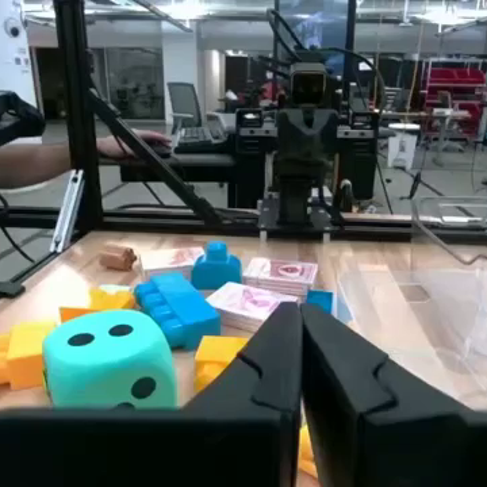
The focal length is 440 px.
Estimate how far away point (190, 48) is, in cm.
479.1
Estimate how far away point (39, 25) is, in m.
4.188
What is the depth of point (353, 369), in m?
0.071
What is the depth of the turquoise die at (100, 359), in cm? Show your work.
True size ~ 8.2 cm
Opposite edges: (45, 359), (172, 359)
Size in the image = 172 - 45 = 127 px
Depth = focal length * true size / size in the image = 440 * 8.2 / 127 = 28.4 cm
